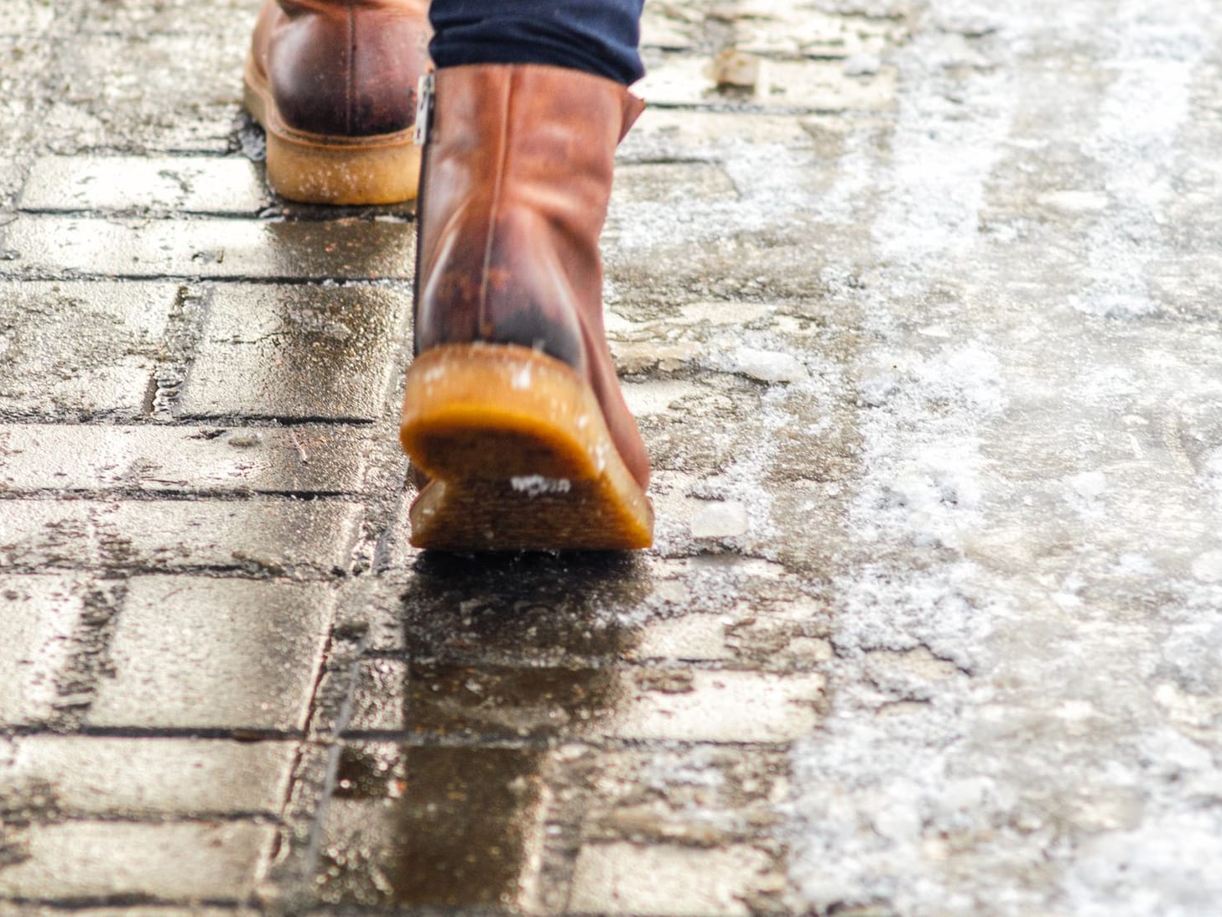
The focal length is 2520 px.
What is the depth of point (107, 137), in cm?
148.8
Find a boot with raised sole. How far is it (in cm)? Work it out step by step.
Position in the image: (517, 320)
Edge pixels: (513, 69), (527, 547)
Apparent size = sqrt((527 - 513)^2 + (547 - 69)^2) = 478 px
True size ≈ 19.9 cm
Depth = focal length * true size / apparent size = 2520 * 19.9 / 478 = 104.9 cm
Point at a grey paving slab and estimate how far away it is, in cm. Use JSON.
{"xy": [139, 534], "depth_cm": 113.6}
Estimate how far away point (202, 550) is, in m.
1.126
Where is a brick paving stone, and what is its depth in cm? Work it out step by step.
Position in the image: (585, 701)
Edge pixels: (356, 695), (820, 705)
Apparent size = sqrt((820 - 356)^2 + (705 - 695)^2) = 464 px
True size ≈ 19.2 cm
Depth = focal length * true size / apparent size = 2520 * 19.2 / 464 = 104.3 cm
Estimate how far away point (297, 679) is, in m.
1.053
